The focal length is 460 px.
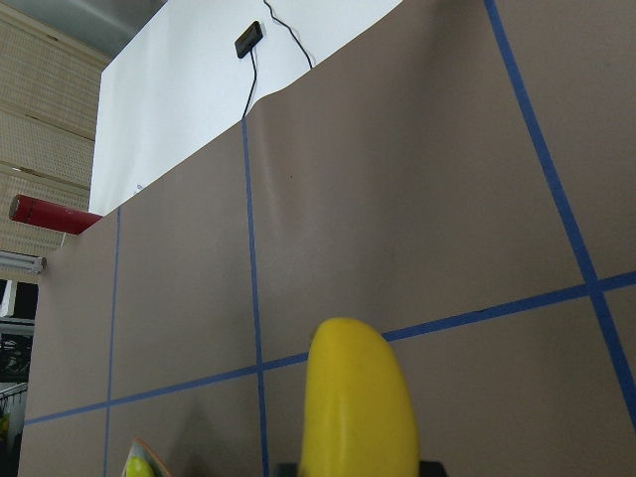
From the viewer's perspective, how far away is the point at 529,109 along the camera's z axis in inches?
17.42

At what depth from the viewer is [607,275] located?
1.214ft

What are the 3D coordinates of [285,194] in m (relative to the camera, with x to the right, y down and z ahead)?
(-0.046, -0.060, 0.644)

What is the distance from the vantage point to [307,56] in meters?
0.851

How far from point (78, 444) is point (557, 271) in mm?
900

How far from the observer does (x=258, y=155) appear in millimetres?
704

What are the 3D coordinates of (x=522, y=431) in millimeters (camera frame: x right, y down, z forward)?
(172, 164, 386)

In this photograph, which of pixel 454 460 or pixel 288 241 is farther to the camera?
pixel 288 241

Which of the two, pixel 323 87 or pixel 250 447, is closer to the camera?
pixel 250 447

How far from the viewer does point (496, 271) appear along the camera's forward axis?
1.409 feet

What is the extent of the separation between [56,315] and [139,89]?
25.81 inches

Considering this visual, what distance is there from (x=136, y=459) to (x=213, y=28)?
3.099 ft

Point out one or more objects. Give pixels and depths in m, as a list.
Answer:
- banana (358, 398): 0.150 m

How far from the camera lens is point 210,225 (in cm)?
74.6

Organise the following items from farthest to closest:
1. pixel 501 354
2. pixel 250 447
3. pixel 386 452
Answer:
pixel 250 447 → pixel 501 354 → pixel 386 452

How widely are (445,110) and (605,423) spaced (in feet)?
1.087

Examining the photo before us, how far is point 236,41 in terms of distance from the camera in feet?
3.312

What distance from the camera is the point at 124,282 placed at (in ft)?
2.923
